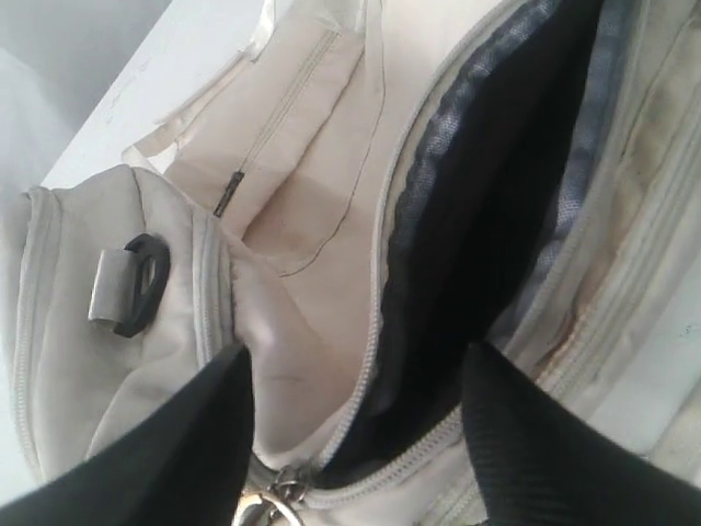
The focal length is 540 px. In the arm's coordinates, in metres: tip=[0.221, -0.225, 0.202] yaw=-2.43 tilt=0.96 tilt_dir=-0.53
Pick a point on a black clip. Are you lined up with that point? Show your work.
Black clip: at (151, 252)
Spot straight below the gripper: (496, 471)
Error right in the picture ≈ -0.120 m
Error up in the picture ≈ 0.083 m
Picture right, in the arm's axes = (cos(yaw), sin(yaw)) = (cos(-2.43), sin(-2.43)) = (-0.757, -0.653)
Picture up, in the arm's axes = (-sin(yaw), cos(yaw)) = (0.653, -0.757)
Move = error right × picture right + error up × picture up = -0.120 × (-0.757, -0.653) + 0.083 × (0.653, -0.757) = (0.145, 0.016) m
Target = tip + move = (0.221, -0.225) + (0.145, 0.016) = (0.366, -0.209) m
Distance to move = √(0.145² + 0.016²) = 0.146 m
Lined up (within 0.02 m)? 0.146 ≥ 0.02, so no
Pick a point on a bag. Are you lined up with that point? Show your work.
Bag: at (461, 137)
Spot straight below the gripper: (496, 471)
Error right in the picture ≈ 0.024 m (as if seen from straight overhead; perspective puts the point's pixel left of the landing spot)
Error up in the picture ≈ 0.089 m
Picture right, in the arm's axes = (cos(yaw), sin(yaw)) = (cos(-2.43), sin(-2.43)) = (-0.757, -0.653)
Picture up, in the arm's axes = (-sin(yaw), cos(yaw)) = (0.653, -0.757)
Move = error right × picture right + error up × picture up = 0.024 × (-0.757, -0.653) + 0.089 × (0.653, -0.757) = (0.040, -0.083) m
Target = tip + move = (0.221, -0.225) + (0.040, -0.083) = (0.261, -0.308) m
Distance to move = √(0.040² + (-0.083)²) = 0.092 m
Lined up (within 0.02 m)? 0.092 ≥ 0.02, so no
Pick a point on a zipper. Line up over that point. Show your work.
Zipper: at (326, 41)
Spot straight below the gripper: (496, 471)
Error right in the picture ≈ -0.085 m
Error up in the picture ≈ 0.306 m
Picture right, in the arm's axes = (cos(yaw), sin(yaw)) = (cos(-2.43), sin(-2.43)) = (-0.757, -0.653)
Picture up, in the arm's axes = (-sin(yaw), cos(yaw)) = (0.653, -0.757)
Move = error right × picture right + error up × picture up = -0.085 × (-0.757, -0.653) + 0.306 × (0.653, -0.757) = (0.264, -0.176) m
Target = tip + move = (0.221, -0.225) + (0.264, -0.176) = (0.485, -0.401) m
Distance to move = √(0.264² + (-0.176)²) = 0.317 m
Lined up to begin with (within 0.02 m)? 0.317 ≥ 0.02, so no
